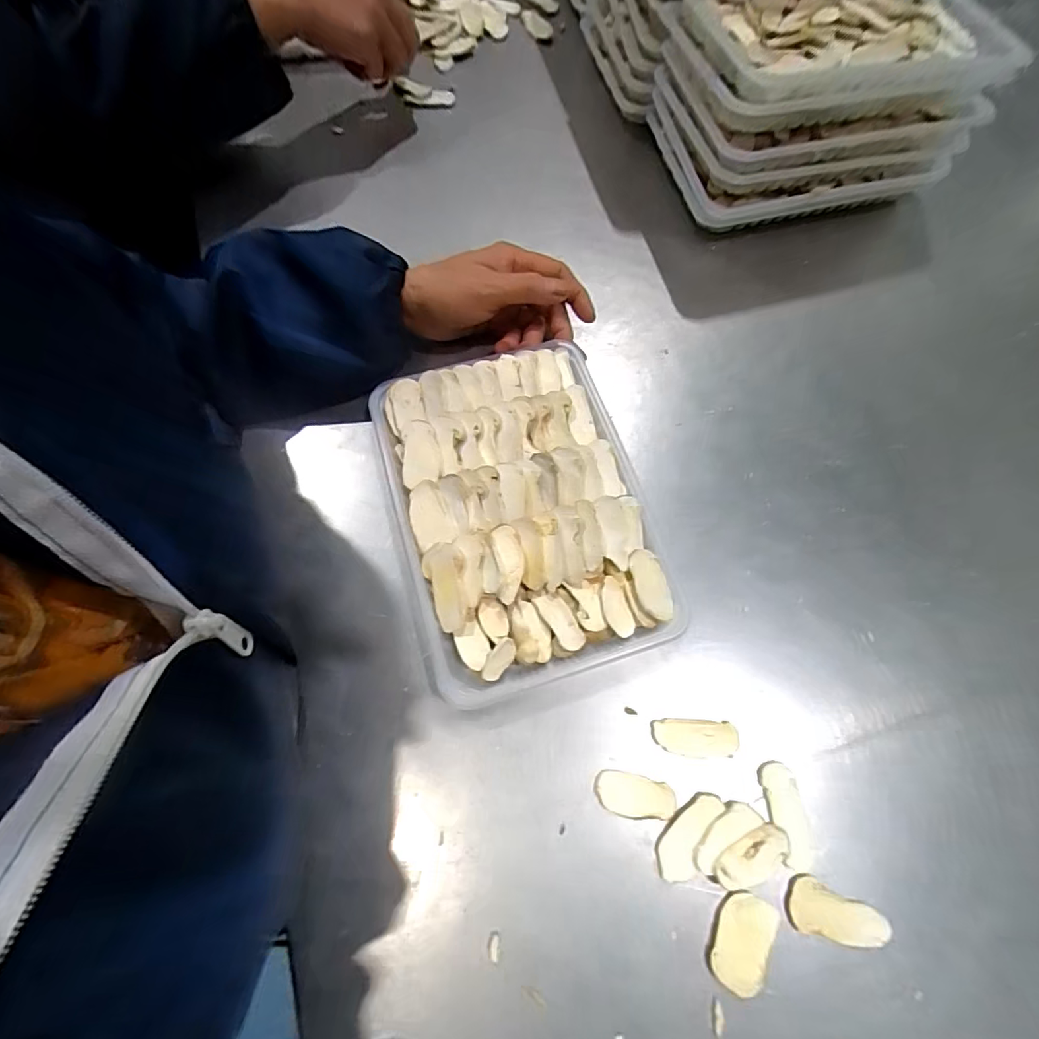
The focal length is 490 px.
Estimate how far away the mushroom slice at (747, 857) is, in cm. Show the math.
Edges: (717, 882), (786, 834)
Real size ~ 4.7 cm
Apparent size = sqrt((786 - 717)**2 + (882 - 834)**2) = 84 px
Distance from the camera = focal length * real size / apparent size = 490 * 4.7 / 84 = 27.4 cm
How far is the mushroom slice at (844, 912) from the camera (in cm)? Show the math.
Edges: (788, 887), (890, 940)
Real size ~ 6.3 cm
Apparent size = sqrt((890 - 788)**2 + (940 - 887)**2) = 115 px
Distance from the camera = focal length * real size / apparent size = 490 * 6.3 / 115 = 26.8 cm
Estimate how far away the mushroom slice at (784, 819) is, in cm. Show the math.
Edges: (771, 760), (806, 872)
Real size ~ 6.8 cm
Apparent size = sqrt((806 - 771)**2 + (872 - 760)**2) = 117 px
Distance from the camera = focal length * real size / apparent size = 490 * 6.8 / 117 = 28.5 cm
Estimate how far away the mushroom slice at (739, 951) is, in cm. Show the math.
Edges: (754, 894), (728, 991)
Real size ~ 5.3 cm
Apparent size = sqrt((754 - 728)**2 + (991 - 894)**2) = 100 px
Distance from the camera = focal length * real size / apparent size = 490 * 5.3 / 100 = 26.0 cm
